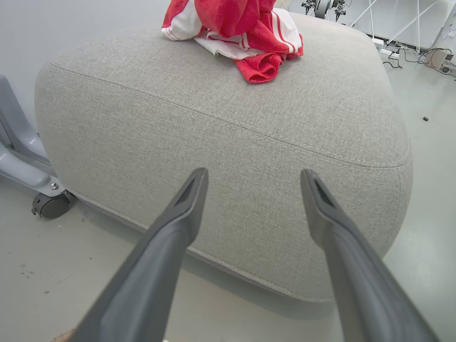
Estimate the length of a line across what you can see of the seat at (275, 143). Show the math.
Physical span ≈ 47.2 cm
Opposite edges: (63, 52), (409, 201)
Span in pixels = √((409 - 63)² + (201 - 52)²) = 377 px
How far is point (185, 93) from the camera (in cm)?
26.1
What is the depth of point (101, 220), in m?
0.48
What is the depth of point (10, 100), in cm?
46.4
